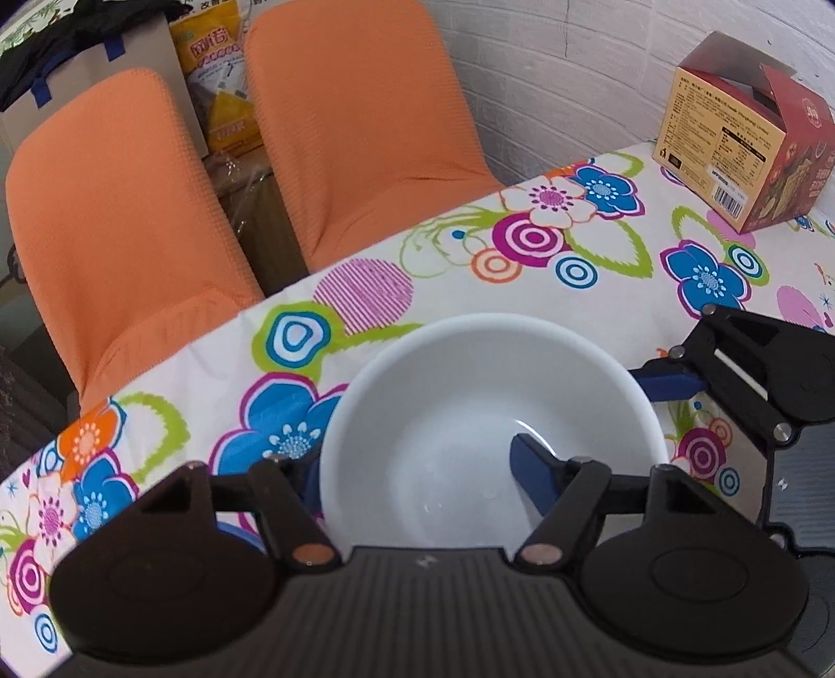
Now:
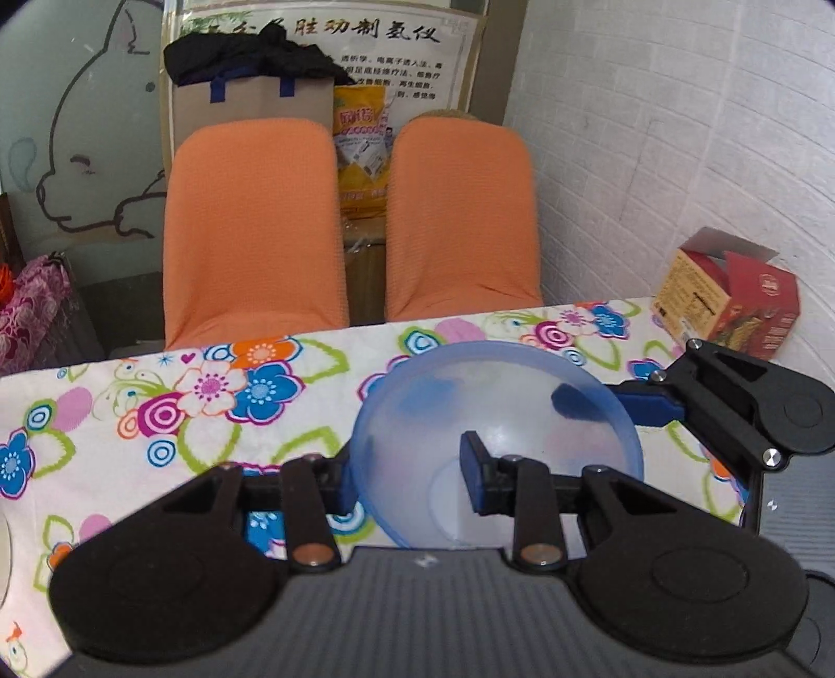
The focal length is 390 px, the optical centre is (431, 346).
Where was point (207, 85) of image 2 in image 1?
[29, 93]
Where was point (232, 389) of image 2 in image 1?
[69, 520]
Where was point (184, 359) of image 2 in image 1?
[25, 480]
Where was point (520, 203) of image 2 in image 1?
[431, 66]
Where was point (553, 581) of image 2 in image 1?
on the gripper
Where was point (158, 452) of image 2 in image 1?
[44, 633]
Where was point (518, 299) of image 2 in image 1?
[464, 182]
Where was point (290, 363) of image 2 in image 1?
[115, 450]
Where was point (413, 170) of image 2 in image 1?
[276, 69]
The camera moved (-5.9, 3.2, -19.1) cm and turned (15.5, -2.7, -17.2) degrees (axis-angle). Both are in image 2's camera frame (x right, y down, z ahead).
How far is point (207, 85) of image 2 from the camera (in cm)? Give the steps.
In image 1: (29, 93)
Lens distortion: too large to triangulate
Estimated depth ≈ 65.9 cm
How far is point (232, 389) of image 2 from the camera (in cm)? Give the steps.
In image 1: (69, 520)
Lens distortion: too large to triangulate
Estimated depth ≈ 31.2 cm
